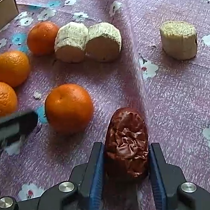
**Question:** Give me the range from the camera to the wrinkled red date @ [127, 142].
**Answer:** The wrinkled red date @ [127, 142] sits about 11 cm away.

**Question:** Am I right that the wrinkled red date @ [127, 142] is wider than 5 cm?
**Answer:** No

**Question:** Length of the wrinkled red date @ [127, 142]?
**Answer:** Maybe 4 cm.

